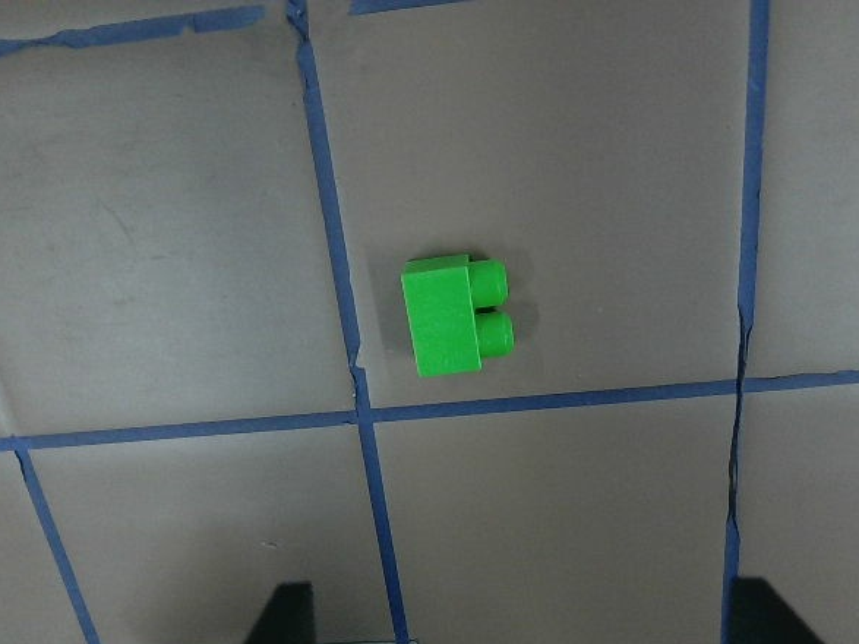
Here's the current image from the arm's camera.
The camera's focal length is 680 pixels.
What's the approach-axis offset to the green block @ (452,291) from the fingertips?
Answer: Approx. 22.6 centimeters
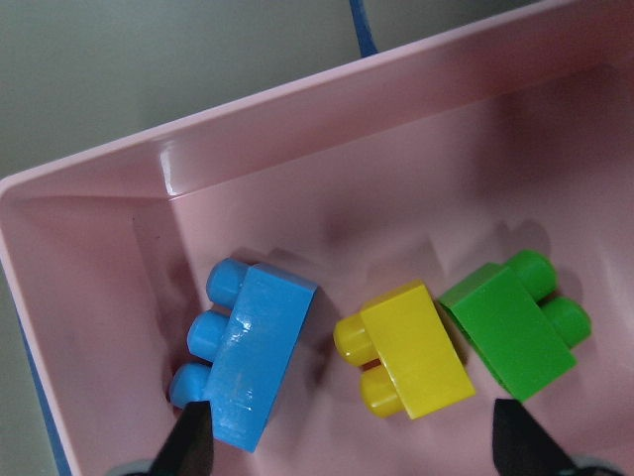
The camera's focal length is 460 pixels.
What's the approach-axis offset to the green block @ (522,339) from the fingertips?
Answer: Approx. 7.9 centimeters
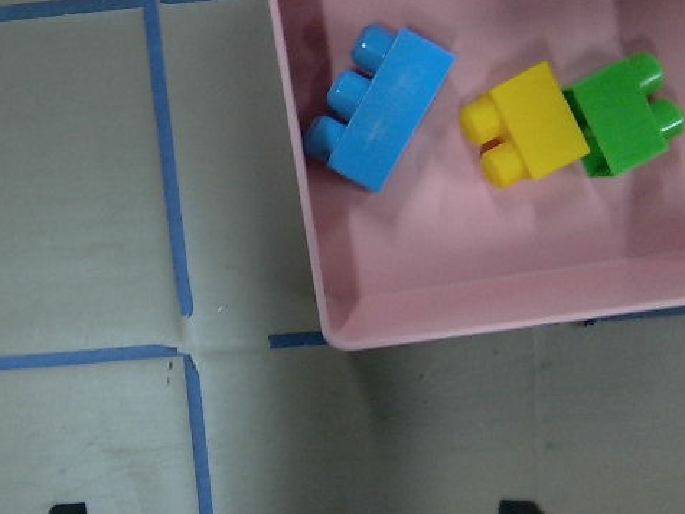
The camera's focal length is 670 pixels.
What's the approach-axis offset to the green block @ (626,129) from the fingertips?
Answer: Approx. 26.2 centimeters
